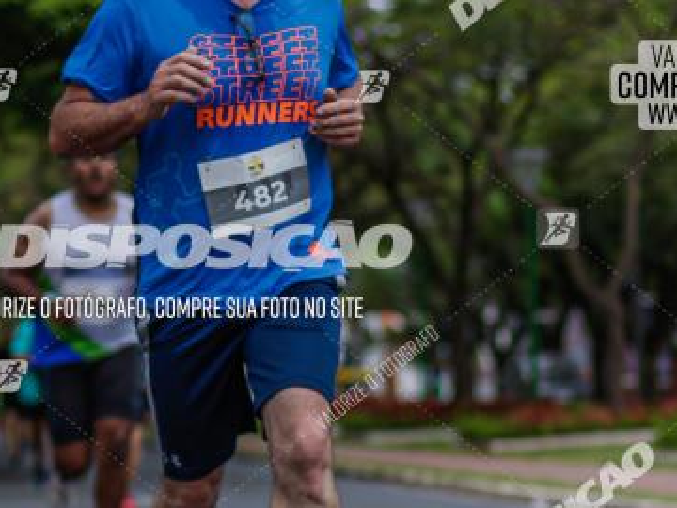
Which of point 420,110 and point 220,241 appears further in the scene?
point 420,110

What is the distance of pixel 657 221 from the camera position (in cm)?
4490

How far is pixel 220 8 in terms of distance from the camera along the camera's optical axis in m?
5.45

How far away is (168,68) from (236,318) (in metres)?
0.60

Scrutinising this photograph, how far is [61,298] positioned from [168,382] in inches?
190

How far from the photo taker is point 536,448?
103 ft

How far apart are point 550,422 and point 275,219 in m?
26.5

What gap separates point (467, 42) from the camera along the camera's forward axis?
34764 millimetres

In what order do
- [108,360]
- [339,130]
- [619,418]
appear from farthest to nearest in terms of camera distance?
[619,418] > [108,360] > [339,130]

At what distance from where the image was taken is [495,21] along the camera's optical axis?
112 feet

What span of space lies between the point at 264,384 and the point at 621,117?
3630 cm

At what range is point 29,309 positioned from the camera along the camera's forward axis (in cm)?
1019

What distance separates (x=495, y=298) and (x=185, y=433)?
52.2 meters

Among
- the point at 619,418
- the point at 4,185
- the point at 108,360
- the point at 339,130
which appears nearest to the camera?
the point at 339,130

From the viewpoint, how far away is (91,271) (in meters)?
10.2

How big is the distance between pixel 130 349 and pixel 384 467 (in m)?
17.2

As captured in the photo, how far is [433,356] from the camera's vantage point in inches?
2499

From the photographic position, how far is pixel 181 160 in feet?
17.7

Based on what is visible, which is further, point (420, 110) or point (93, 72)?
point (420, 110)

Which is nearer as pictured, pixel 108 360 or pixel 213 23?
pixel 213 23

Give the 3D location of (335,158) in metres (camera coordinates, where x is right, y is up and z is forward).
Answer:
(-0.05, 1.69, 41.73)

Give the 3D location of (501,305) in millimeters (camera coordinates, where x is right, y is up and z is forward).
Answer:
(3995, -1275, 57966)

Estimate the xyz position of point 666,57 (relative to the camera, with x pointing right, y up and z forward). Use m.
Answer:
(2.13, 1.28, 15.42)
